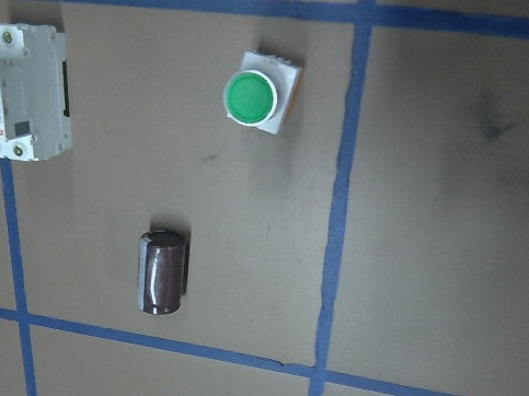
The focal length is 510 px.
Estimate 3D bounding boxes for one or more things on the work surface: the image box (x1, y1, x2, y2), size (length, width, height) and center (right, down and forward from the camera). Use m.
- dark metal cylinder: [138, 231, 186, 315]; [0.053, 0.028, 0.028]; [-0.067, 0.049, 0.340] m

